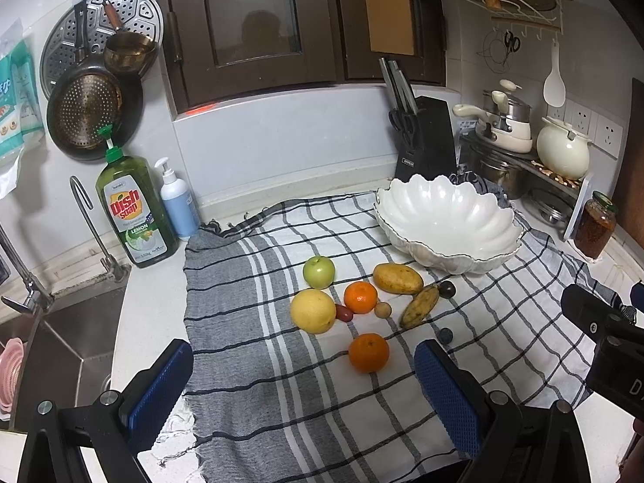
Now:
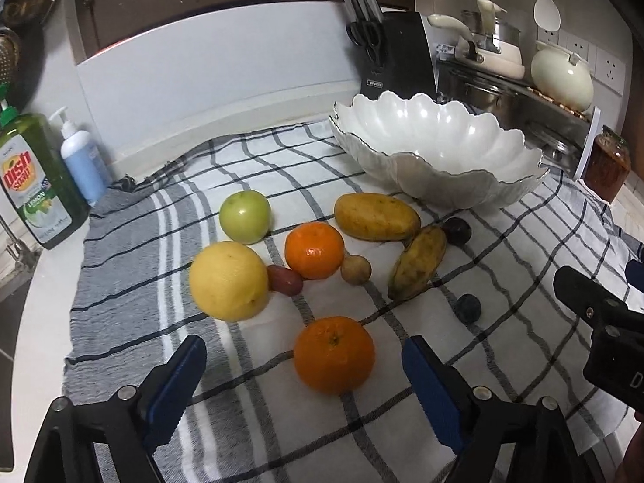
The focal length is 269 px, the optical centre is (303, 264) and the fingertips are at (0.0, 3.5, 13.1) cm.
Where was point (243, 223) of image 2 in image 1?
[319, 277]
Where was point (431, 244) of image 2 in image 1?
[427, 298]
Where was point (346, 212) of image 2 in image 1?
[380, 276]
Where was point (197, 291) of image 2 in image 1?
[297, 315]
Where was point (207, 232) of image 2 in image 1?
[289, 278]
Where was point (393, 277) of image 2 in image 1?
[402, 316]
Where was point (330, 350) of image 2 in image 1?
[368, 349]
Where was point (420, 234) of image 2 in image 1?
[422, 292]
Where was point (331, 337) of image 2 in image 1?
[369, 342]
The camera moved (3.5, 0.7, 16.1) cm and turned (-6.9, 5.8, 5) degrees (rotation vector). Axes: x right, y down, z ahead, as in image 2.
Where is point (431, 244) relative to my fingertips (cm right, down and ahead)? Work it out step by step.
Match in image 1: (427, 298)
Lens distortion: too large to triangulate
Estimated depth ≈ 19.5 cm
Right of the camera ≈ 10.1 cm
Down from the camera ≈ -1.6 cm
Offset = (right, down, depth) − fingertips = (10.1, -1.6, 19.5) − (0.0, 3.5, 13.1) = (10.1, -5.1, 6.4) cm
Would the fingertips close on that exact spot? no
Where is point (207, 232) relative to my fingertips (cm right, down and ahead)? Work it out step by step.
Match in image 1: (289, 278)
Lens distortion: too large to triangulate
Estimated depth ≈ 26.7 cm
Right of the camera ≈ -10.0 cm
Down from the camera ≈ -3.4 cm
Offset = (right, down, depth) − fingertips = (-10.0, -3.4, 26.7) − (0.0, 3.5, 13.1) = (-10.0, -6.9, 13.6) cm
Would the fingertips close on that exact spot? no
